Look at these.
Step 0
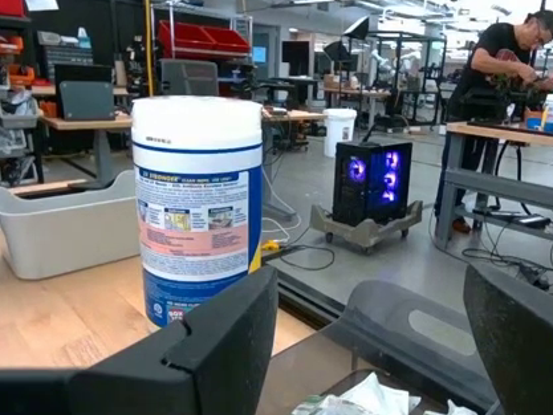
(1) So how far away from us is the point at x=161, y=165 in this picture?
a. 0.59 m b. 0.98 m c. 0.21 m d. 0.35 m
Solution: d
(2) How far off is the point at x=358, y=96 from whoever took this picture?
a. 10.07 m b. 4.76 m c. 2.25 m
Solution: b
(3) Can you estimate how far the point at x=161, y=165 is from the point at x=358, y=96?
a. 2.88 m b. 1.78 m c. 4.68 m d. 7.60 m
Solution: c
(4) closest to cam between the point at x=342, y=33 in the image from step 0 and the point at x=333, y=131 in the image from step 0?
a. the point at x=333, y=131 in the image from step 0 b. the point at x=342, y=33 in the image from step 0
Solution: a
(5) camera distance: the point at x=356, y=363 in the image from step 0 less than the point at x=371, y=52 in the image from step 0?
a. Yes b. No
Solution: a
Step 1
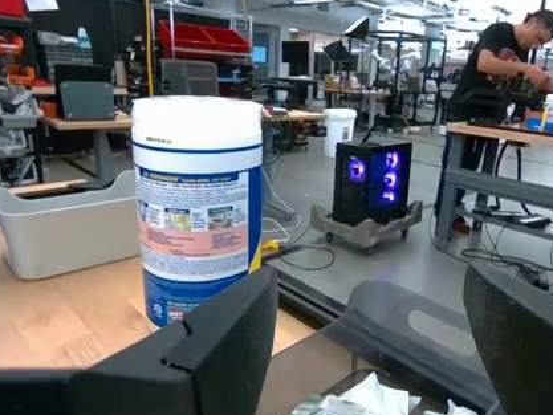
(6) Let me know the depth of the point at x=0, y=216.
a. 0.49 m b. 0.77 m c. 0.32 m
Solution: a
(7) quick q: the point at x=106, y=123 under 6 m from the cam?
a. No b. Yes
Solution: b
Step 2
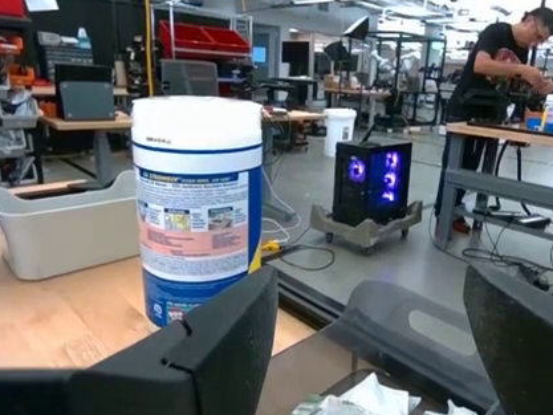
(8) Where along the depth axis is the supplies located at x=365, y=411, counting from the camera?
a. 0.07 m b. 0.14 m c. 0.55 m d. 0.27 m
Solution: d
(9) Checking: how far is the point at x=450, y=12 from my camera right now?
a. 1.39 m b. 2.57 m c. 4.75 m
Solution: c
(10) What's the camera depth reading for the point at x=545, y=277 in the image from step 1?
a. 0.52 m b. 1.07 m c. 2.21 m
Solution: c
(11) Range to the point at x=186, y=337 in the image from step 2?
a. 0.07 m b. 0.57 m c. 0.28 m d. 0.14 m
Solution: a
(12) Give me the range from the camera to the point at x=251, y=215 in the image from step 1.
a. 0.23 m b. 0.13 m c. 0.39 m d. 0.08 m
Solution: c
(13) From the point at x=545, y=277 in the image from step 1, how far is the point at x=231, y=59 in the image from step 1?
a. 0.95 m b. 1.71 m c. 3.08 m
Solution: c
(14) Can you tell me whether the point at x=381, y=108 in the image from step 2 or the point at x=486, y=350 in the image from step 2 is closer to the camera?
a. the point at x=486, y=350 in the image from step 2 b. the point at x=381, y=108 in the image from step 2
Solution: a
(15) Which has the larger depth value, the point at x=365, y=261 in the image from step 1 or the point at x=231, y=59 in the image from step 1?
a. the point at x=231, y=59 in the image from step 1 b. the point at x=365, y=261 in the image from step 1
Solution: a
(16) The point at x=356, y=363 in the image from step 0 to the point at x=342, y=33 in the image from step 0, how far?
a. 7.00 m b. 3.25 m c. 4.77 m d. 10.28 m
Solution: c
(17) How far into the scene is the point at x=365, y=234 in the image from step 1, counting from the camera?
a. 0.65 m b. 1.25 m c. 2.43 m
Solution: c
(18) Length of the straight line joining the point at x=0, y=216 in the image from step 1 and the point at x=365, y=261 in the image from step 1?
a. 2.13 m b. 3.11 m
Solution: a
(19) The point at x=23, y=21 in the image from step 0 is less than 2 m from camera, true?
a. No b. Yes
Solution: a
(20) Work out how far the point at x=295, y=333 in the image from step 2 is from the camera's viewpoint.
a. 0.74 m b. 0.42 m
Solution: b
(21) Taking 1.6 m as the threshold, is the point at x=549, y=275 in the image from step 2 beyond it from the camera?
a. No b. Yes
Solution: b
